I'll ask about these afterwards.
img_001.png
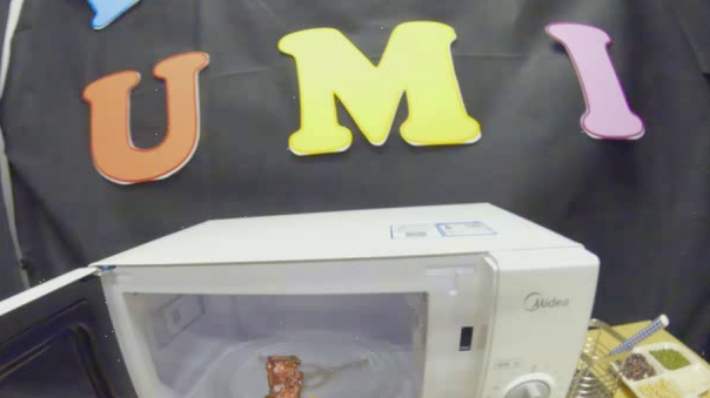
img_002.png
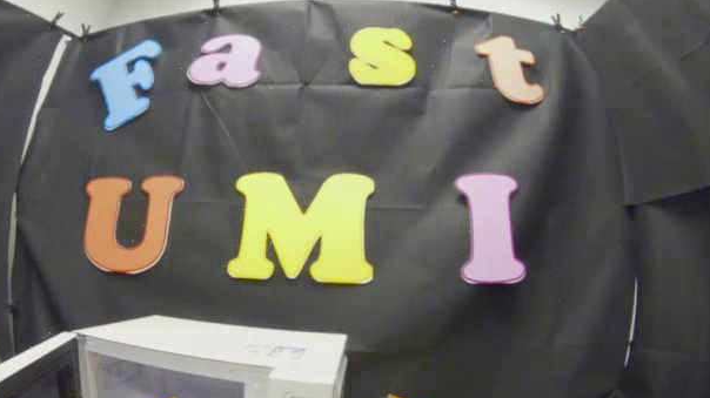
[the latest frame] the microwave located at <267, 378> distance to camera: 0.420 meters
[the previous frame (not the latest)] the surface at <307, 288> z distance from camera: 0.269 meters
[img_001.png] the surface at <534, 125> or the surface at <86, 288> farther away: the surface at <534, 125>
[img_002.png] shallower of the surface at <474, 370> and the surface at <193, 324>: the surface at <193, 324>
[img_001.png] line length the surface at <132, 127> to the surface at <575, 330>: 0.825 meters
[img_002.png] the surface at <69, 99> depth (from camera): 1.011 meters
